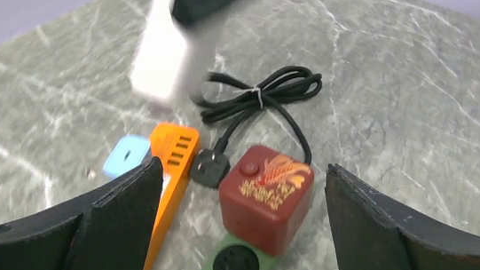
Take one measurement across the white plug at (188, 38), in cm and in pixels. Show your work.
Physical size ≈ 3.3 cm
Opposite edges: (146, 25), (215, 47)
Size in the image = √((215 − 146)² + (47 − 25)²) = 72 px
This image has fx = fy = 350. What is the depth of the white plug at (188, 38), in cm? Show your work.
Depth = focal length × physical size / size in the image = 350 × 3.3 / 72 = 16.0 cm
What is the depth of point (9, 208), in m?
0.332
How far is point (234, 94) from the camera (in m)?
0.448
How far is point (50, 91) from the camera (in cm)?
43.8
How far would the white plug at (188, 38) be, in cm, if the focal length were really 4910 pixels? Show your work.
Depth = focal length × physical size / size in the image = 4910 × 3.3 / 72 = 225.0 cm
